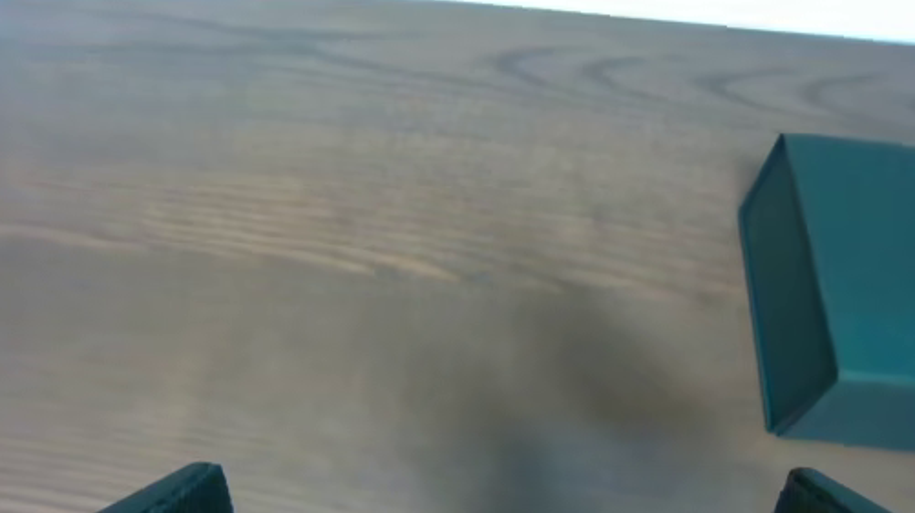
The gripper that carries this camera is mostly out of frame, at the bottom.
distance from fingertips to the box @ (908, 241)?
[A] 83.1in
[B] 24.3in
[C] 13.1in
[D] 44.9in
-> [C] 13.1in
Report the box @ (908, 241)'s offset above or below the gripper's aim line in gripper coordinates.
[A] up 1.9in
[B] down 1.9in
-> [B] down 1.9in
